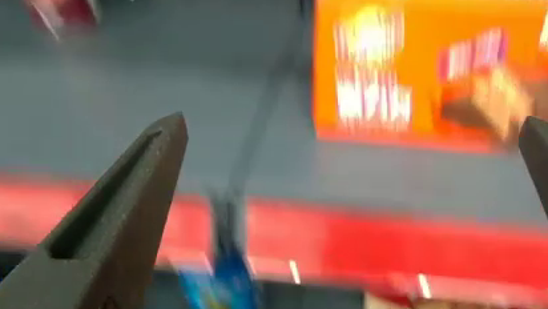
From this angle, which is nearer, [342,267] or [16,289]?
[16,289]

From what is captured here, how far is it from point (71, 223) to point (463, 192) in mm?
220

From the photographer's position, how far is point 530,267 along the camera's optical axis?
0.231 m

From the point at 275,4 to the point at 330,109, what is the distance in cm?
23.9

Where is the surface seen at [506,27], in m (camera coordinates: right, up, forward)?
(0.130, 0.071, 0.229)

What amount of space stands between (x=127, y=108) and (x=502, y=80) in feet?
0.857

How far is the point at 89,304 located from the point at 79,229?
1.8 cm

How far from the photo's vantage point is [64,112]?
33.6 cm

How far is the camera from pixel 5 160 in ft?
0.974

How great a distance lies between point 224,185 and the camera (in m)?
0.265

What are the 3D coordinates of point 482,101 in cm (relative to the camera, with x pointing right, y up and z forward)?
(13.0, 3.3, 26.0)

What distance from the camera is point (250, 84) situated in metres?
0.354

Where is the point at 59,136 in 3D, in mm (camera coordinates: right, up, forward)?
(-144, 12, 313)

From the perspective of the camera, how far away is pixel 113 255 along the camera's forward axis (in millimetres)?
84

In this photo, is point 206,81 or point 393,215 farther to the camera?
point 206,81

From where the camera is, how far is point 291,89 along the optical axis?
13.57 inches

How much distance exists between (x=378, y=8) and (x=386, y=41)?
0.81 inches

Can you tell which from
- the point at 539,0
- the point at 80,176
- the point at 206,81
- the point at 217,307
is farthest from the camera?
the point at 217,307

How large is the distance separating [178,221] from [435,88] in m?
0.175

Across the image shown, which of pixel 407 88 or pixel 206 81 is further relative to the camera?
pixel 206 81

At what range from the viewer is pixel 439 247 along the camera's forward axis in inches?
9.42

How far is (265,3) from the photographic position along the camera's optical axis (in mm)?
479

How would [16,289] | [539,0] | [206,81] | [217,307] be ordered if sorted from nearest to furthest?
[16,289] → [539,0] → [206,81] → [217,307]
